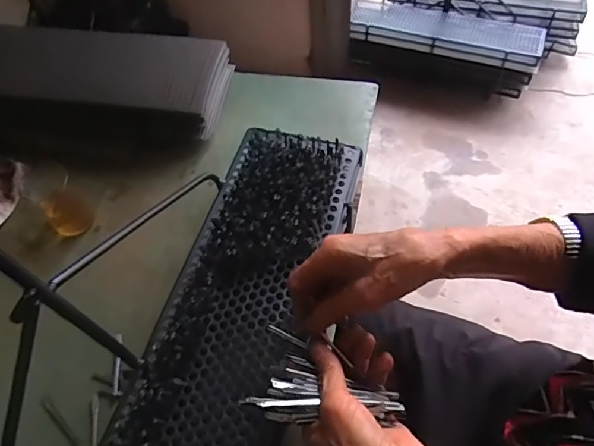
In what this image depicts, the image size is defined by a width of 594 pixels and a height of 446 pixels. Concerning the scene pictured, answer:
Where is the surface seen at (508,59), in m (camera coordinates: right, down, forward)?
(0.643, -0.498, 1.359)

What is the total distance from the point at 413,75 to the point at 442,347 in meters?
1.24

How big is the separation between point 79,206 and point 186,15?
1144mm

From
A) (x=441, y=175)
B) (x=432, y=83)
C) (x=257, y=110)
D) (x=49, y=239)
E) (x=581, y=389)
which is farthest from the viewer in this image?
(x=432, y=83)

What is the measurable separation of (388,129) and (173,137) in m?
0.97

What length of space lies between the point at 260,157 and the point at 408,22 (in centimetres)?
116.7

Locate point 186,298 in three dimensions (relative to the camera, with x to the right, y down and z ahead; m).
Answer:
(-0.106, 0.072, 0.426)

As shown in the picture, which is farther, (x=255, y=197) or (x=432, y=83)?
(x=432, y=83)

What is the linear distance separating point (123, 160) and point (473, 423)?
0.53 meters

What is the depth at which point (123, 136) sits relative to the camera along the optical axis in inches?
23.84

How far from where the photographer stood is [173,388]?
0.38m

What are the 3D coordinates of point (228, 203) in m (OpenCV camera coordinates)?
(-0.074, -0.021, 0.484)

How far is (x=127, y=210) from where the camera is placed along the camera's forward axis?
0.61 m

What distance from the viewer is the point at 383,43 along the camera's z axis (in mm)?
1509

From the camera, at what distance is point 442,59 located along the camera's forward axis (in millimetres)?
1449

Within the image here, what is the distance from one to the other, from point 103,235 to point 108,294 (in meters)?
0.12

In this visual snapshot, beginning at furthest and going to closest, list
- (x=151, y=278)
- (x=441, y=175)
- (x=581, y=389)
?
(x=441, y=175) → (x=151, y=278) → (x=581, y=389)

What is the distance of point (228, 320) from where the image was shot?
1.426 ft

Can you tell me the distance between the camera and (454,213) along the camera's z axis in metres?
1.24

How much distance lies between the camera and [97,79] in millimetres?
628

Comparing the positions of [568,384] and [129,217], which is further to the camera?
[129,217]

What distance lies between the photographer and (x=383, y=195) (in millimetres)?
1305

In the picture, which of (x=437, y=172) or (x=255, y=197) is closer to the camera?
(x=255, y=197)
